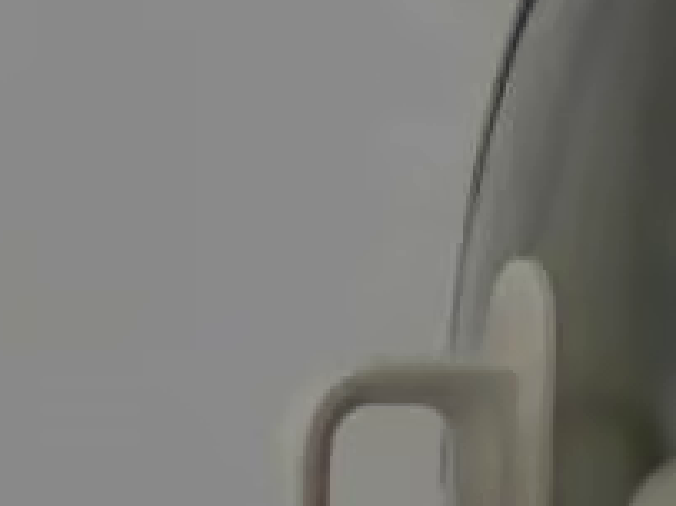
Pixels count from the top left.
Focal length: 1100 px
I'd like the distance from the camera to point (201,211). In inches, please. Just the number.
21.1
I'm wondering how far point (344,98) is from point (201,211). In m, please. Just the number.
0.091
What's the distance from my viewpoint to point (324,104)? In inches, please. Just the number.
21.6
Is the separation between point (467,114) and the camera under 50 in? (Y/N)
Y
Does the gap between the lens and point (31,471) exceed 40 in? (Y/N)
N
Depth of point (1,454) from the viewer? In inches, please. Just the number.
20.0
